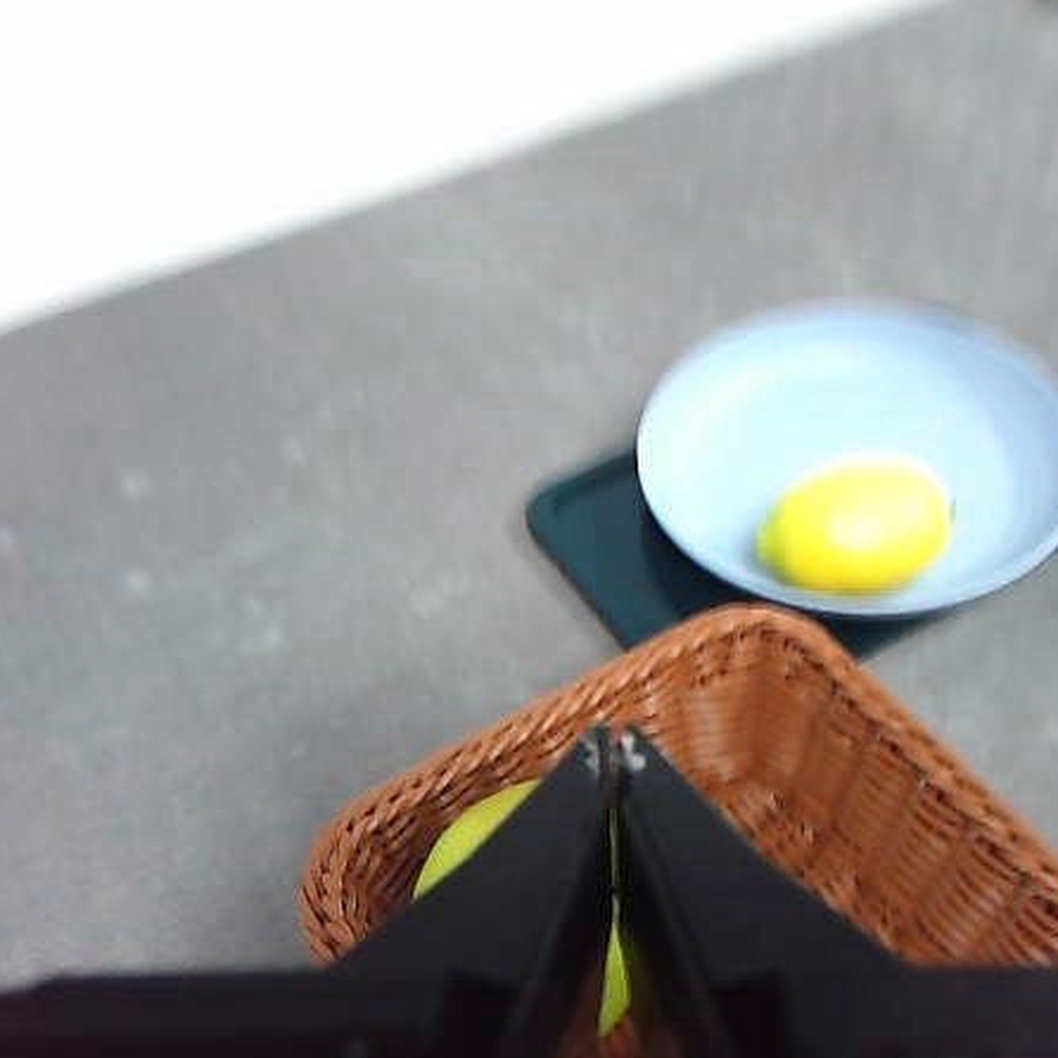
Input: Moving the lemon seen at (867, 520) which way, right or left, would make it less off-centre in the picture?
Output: left
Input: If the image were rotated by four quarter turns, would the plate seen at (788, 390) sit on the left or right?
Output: right
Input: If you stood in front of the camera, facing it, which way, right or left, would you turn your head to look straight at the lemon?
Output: left
